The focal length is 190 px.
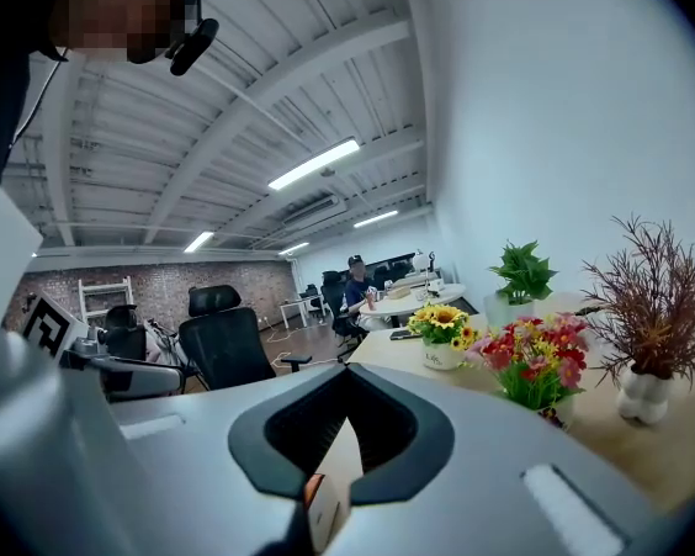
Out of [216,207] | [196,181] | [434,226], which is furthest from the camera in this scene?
[434,226]

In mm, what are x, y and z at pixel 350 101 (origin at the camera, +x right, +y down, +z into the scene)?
(28, -2061, 1669)

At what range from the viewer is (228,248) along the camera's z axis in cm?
449.4

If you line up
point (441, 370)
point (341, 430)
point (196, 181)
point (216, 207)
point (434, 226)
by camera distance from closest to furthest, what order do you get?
1. point (341, 430)
2. point (441, 370)
3. point (196, 181)
4. point (216, 207)
5. point (434, 226)

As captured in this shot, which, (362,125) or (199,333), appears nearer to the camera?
(199,333)

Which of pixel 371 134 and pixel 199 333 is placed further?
pixel 371 134

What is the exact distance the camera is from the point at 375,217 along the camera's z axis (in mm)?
4501

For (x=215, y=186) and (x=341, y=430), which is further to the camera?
(x=215, y=186)

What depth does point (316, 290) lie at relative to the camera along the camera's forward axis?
5.146 meters

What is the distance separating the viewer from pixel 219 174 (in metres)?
2.166

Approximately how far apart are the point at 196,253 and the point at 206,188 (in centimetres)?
215.6

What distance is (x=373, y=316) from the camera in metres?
1.411

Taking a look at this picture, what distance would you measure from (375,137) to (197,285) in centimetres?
484.4

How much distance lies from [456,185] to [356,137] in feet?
5.195

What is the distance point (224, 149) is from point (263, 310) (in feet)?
13.834

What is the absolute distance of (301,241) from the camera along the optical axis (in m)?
5.082

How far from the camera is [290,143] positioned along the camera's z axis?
209.0 centimetres

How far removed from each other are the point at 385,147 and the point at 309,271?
368.2 cm

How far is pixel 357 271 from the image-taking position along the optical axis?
2210 millimetres

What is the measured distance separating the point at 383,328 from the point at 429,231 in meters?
3.547

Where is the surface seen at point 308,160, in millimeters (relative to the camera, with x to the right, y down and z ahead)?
(-427, -1275, 1799)

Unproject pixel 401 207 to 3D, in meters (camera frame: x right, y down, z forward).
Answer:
(1.407, -1.845, 4.579)

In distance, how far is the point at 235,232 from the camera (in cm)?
365.0
